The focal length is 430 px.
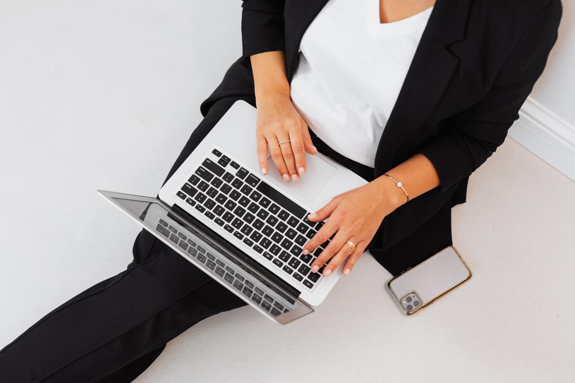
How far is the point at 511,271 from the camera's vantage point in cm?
127

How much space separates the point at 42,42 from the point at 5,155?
0.43 metres

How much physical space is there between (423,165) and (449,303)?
515 mm

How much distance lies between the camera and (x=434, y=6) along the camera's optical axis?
0.71m

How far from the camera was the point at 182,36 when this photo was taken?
1.52 m

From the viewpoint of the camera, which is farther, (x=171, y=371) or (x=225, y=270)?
(x=171, y=371)

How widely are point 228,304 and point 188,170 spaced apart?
0.35 metres

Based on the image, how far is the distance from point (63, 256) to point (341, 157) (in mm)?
885

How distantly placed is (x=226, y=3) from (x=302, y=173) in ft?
3.21

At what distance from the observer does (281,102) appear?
95 cm

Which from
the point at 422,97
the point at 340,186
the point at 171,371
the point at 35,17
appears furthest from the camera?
the point at 35,17

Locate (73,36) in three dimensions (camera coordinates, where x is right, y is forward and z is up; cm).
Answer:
(-75, 150, 55)

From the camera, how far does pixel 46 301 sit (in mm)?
1240

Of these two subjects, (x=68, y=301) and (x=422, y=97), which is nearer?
(x=422, y=97)

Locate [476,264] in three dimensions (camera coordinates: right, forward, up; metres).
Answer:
(0.56, 1.27, -0.22)

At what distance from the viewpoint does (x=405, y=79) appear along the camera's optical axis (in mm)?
776

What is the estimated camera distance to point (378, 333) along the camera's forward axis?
1.21 meters

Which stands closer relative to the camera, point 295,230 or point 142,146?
point 295,230

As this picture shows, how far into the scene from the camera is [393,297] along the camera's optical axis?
4.04ft

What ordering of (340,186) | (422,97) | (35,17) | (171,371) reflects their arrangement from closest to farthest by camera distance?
(422,97), (340,186), (171,371), (35,17)

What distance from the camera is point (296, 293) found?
2.87ft

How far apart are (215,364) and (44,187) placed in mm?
759

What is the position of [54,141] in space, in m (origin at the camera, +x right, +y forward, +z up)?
(-0.75, 1.38, 0.16)
